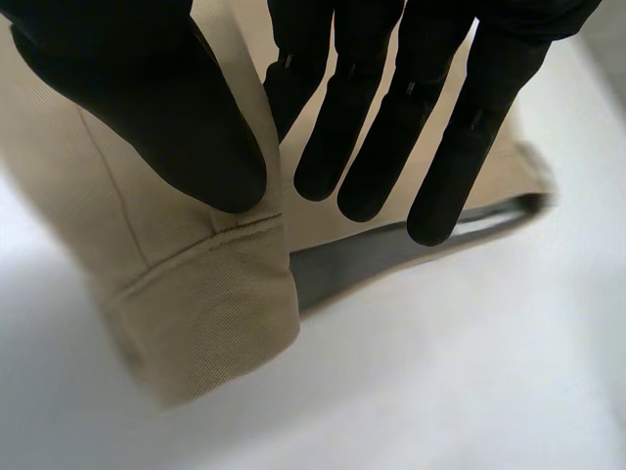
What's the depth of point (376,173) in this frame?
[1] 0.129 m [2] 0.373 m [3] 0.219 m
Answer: 1
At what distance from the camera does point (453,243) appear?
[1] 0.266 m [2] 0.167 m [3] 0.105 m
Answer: 1
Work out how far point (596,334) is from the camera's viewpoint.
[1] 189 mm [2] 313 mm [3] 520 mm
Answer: 2
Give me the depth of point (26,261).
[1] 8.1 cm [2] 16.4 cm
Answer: 2
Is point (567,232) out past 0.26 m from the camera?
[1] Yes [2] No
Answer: 1
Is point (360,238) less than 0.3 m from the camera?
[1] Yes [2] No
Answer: 1
